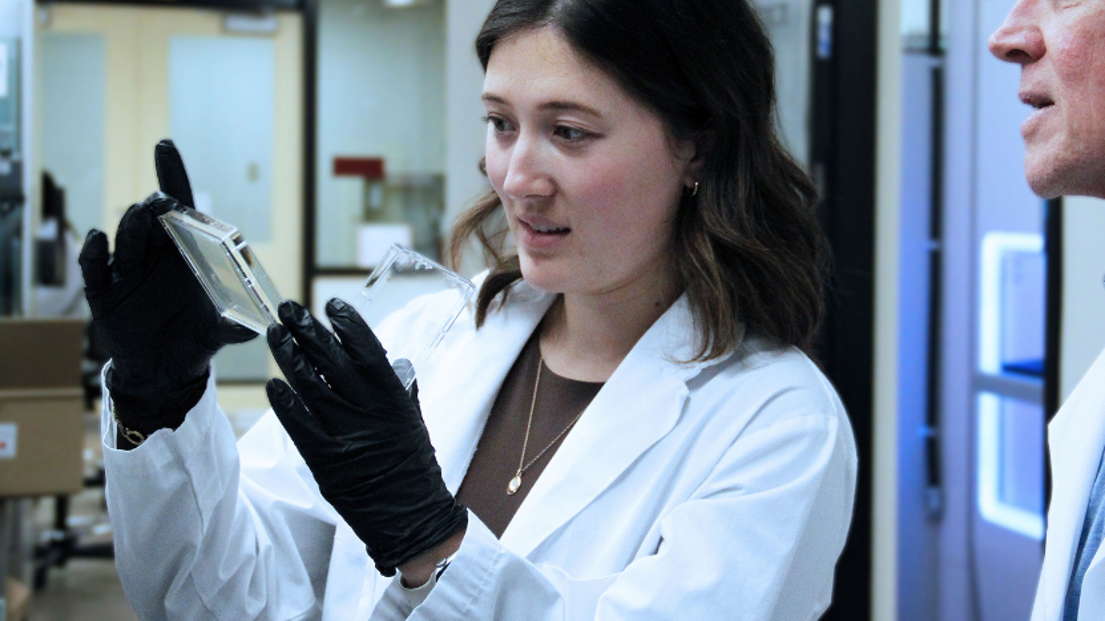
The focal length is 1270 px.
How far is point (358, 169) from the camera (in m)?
9.45
